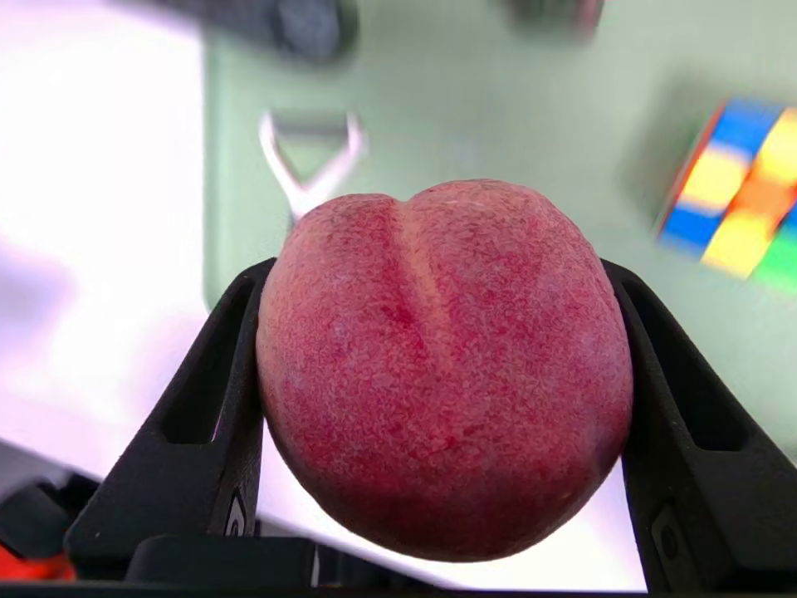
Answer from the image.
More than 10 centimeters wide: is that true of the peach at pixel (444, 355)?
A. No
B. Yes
A
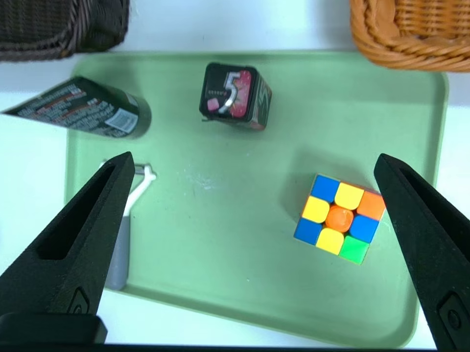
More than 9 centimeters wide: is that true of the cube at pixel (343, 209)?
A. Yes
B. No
B
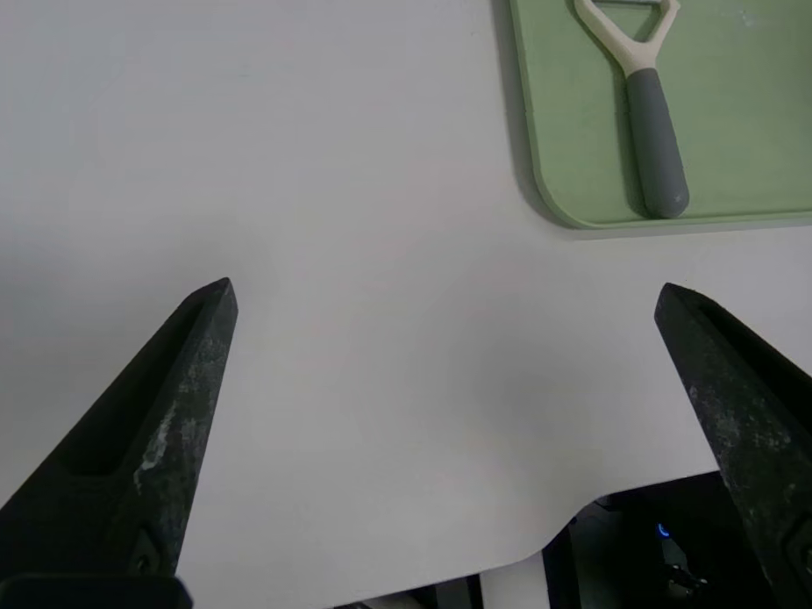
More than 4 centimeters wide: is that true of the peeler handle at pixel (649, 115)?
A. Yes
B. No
B
